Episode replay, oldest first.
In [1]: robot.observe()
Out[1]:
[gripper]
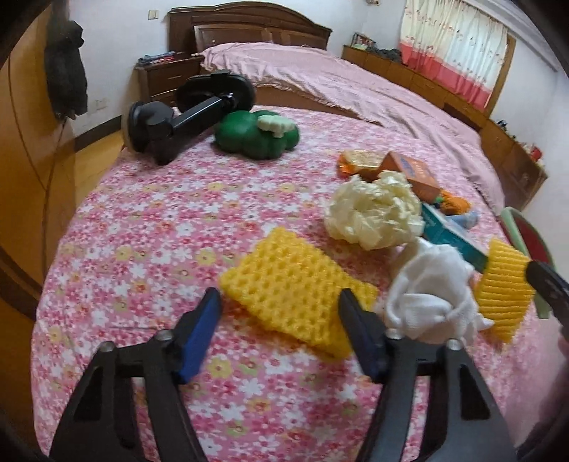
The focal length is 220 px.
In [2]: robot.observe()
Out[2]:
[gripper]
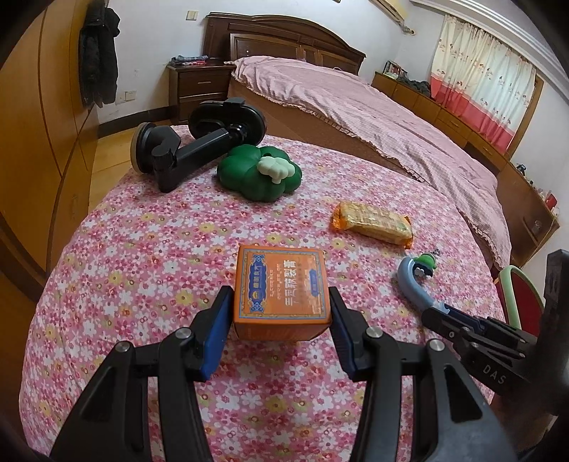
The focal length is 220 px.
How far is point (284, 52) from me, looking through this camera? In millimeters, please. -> 1507 mm
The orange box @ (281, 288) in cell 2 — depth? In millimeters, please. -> 102 mm
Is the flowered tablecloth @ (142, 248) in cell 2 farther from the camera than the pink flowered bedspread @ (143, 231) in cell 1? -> yes
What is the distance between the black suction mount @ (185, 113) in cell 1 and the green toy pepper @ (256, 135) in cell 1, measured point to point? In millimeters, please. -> 79 mm
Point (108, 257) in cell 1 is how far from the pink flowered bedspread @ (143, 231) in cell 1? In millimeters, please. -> 33 mm
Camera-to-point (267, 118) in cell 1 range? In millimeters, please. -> 192 mm
